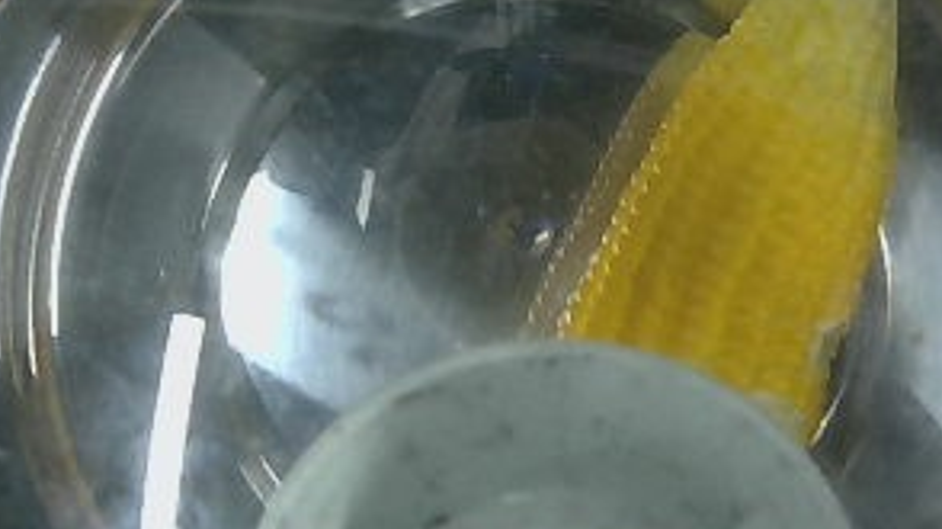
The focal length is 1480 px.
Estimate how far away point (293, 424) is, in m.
0.27
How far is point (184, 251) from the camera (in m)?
0.25
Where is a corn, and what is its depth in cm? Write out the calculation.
Location: (716, 251)
Endpoints: (647, 83), (889, 186)
Span in pixels = sqrt((889 - 647)**2 + (186 - 83)**2) = 263 px
Actual span ~ 4.3 cm
Depth = focal length * actual span / span in pixels = 1480 * 4.3 / 263 = 24.2 cm
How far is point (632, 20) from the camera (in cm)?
25.1
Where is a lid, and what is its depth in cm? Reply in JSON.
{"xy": [174, 100], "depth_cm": 24.1}
